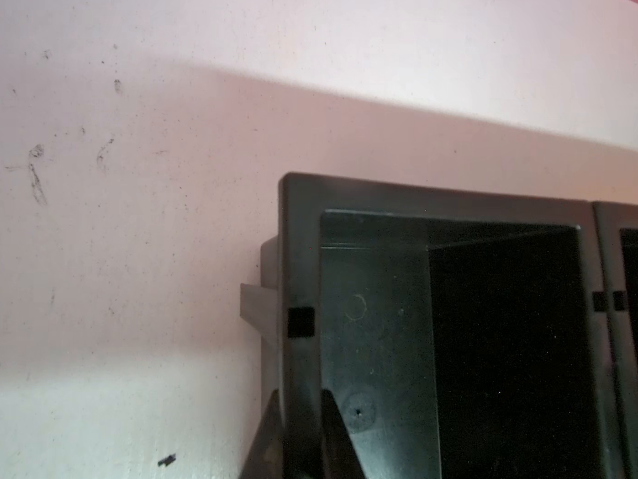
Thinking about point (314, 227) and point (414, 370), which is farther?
point (414, 370)

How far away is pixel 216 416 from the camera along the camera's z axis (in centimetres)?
13.5

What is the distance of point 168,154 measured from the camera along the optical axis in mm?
137

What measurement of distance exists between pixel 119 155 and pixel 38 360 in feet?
0.275

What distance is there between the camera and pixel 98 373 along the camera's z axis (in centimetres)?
11.9

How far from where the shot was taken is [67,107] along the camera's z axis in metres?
0.123

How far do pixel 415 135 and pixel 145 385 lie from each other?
189mm

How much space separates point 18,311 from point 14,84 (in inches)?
3.43

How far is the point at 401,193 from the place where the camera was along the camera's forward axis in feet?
0.313

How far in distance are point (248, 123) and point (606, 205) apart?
6.20 inches

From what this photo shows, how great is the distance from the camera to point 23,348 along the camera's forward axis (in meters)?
0.110

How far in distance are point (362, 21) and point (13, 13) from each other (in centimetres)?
17.3

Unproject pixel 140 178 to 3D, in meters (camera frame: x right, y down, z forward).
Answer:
(-0.080, -0.026, 0.132)

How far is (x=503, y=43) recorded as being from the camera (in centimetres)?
23.3

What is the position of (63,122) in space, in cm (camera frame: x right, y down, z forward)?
(-10.9, -4.7, 12.2)

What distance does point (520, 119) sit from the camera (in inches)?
9.05

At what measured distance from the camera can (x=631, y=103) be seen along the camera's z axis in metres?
0.287

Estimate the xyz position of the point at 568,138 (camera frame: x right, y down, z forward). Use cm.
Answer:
(18.9, -7.2, 24.8)

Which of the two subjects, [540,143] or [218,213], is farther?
[540,143]

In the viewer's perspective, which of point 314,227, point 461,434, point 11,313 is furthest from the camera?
point 461,434

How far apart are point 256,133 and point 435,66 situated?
0.430ft

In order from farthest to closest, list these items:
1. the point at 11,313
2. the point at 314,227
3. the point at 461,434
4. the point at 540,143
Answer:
the point at 540,143 > the point at 461,434 > the point at 11,313 > the point at 314,227
